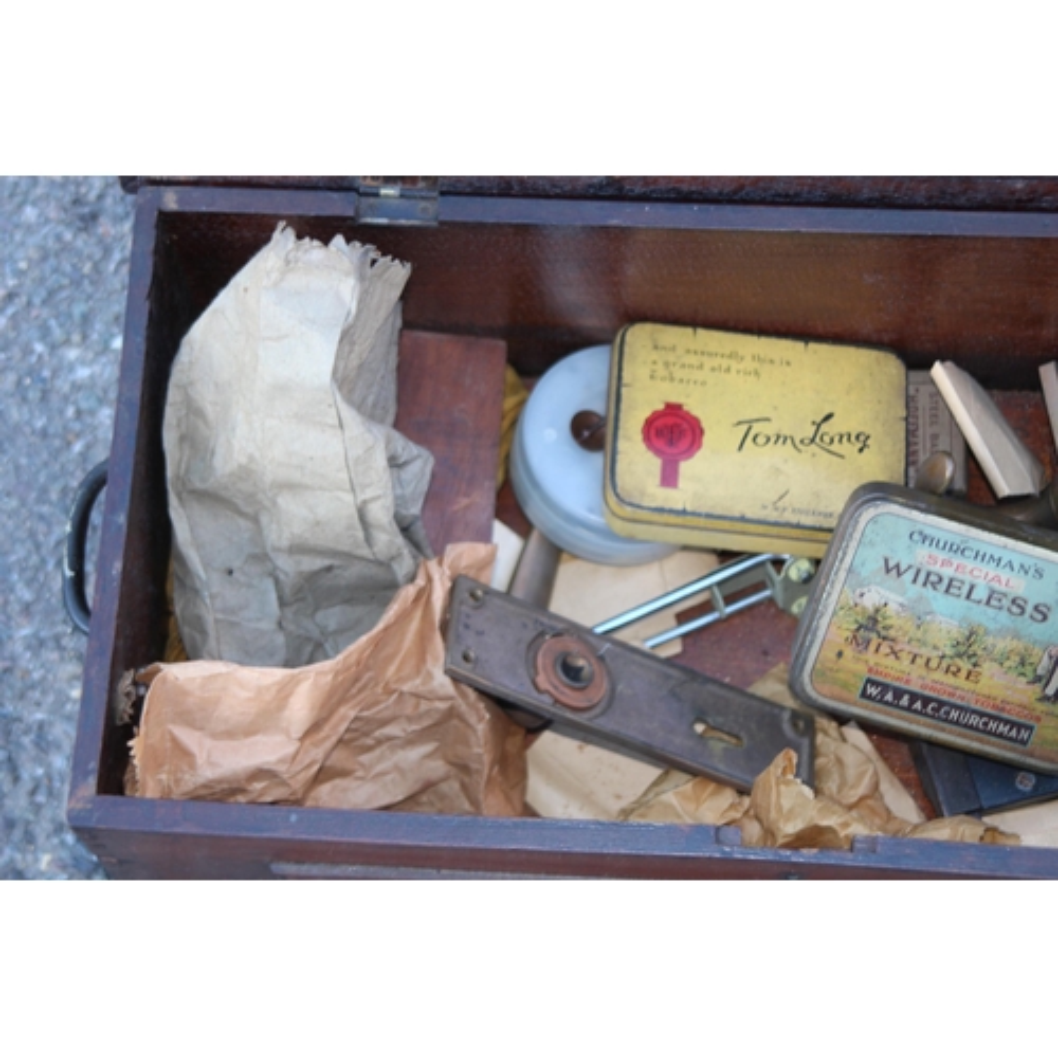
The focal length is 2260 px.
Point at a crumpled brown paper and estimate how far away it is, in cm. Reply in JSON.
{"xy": [290, 458], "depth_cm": 85.1}
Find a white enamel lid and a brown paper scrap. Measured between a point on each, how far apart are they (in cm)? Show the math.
White enamel lid: pixel (570, 466), depth ~ 92.7 cm
Brown paper scrap: pixel (339, 722), depth ~ 84.6 cm
Difference in the image plane ~ 13.2 cm
Depth difference = 92.7 - 84.6 = 8.1 cm
Total distance = sqrt(difference in the image plane**2 + depth difference**2) = sqrt(13.2**2 + 8.1**2) = 15.5 cm
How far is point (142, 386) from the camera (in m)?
0.841
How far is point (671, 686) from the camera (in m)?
0.879
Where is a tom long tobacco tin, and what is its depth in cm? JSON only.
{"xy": [745, 436], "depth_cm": 91.7}
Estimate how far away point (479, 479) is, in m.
0.937
